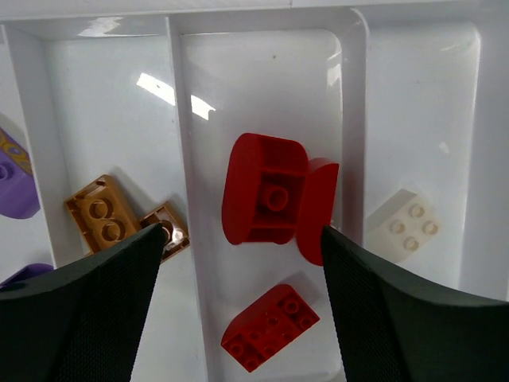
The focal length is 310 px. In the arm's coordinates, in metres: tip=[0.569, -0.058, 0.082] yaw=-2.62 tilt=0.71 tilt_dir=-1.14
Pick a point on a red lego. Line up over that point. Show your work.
Red lego: pixel (280, 316)
Going straight down, the gripper lands at: (239, 220)
Error right in the picture ≈ 0.028 m
Error up in the picture ≈ -0.073 m
Picture right, in the arm's axes = (cos(yaw), sin(yaw)) = (cos(-2.62), sin(-2.62)) = (-0.867, -0.498)
Picture up, in the arm's axes = (-sin(yaw), cos(yaw)) = (0.498, -0.867)
Move = error right × picture right + error up × picture up = 0.028 × (-0.867, -0.498) + (-0.073) × (0.498, -0.867) = (-0.061, 0.049) m
New position = tip + move = (0.569, -0.058) + (-0.061, 0.049) = (0.508, -0.009) m
Length of the move = √((-0.061)² + 0.049²) = 0.078 m
Lined up already (within 0.02 m)? 0.078 ≥ 0.02, so no
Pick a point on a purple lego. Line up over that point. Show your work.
Purple lego: pixel (18, 192)
Going straight down, the gripper lands at: (239, 220)
Error right in the picture ≈ -0.129 m
Error up in the picture ≈ 0.011 m
Picture right, in the arm's axes = (cos(yaw), sin(yaw)) = (cos(-2.62), sin(-2.62)) = (-0.867, -0.498)
Picture up, in the arm's axes = (-sin(yaw), cos(yaw)) = (0.498, -0.867)
Move = error right × picture right + error up × picture up = -0.129 × (-0.867, -0.498) + 0.011 × (0.498, -0.867) = (0.117, 0.055) m
New position = tip + move = (0.569, -0.058) + (0.117, 0.055) = (0.686, -0.003) m
Length of the move = √(0.117² + 0.055²) = 0.129 m
Lined up already (within 0.02 m)? 0.129 ≥ 0.02, so no
